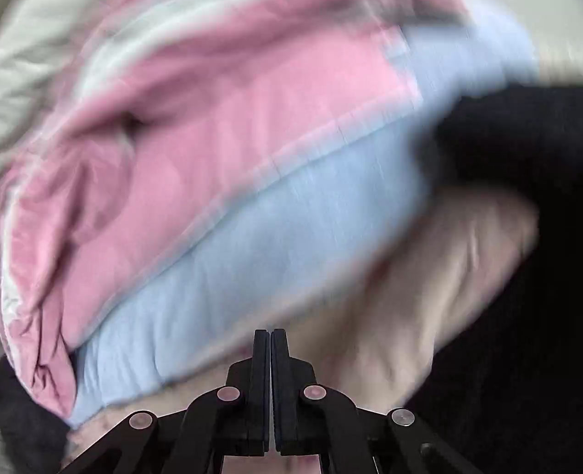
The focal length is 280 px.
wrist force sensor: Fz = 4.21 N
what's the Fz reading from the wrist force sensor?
The wrist force sensor reads Fz at 4.21 N.
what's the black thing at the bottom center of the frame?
The robot's gripper
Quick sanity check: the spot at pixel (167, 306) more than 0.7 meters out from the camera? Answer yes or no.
no
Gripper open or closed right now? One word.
Closed
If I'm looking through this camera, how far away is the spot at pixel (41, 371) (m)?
0.255 meters
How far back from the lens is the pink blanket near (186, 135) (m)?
0.208 meters
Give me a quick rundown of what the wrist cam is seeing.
The view is mostly soft, rumpled fabric in pink, light blue and beige, with dark black material on the right. A black gripper with visible screws pokes in from the bottom edge. The image is somewhat blurry.
